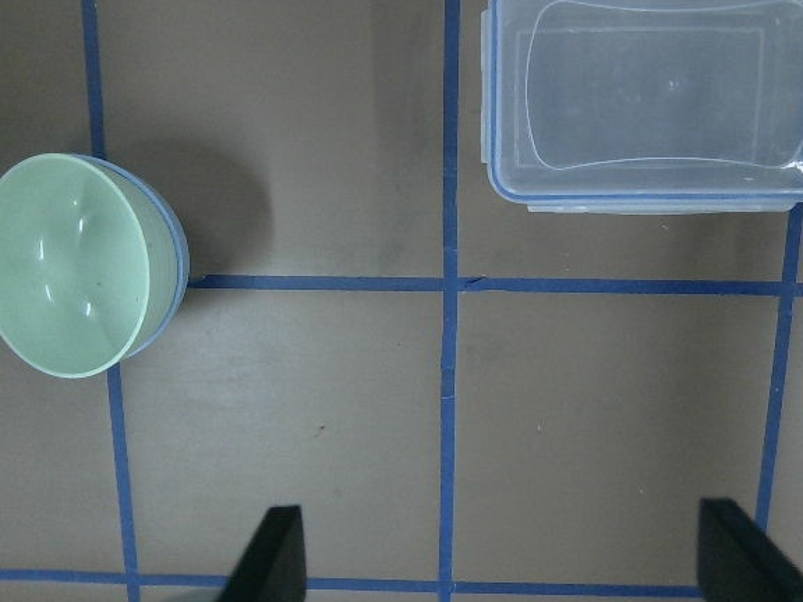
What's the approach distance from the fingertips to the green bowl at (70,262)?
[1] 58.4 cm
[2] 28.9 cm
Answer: [2]
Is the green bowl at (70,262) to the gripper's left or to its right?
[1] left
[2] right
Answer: [1]
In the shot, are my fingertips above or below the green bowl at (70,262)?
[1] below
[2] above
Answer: [1]
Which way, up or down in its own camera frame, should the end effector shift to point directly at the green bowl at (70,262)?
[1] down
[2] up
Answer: [2]
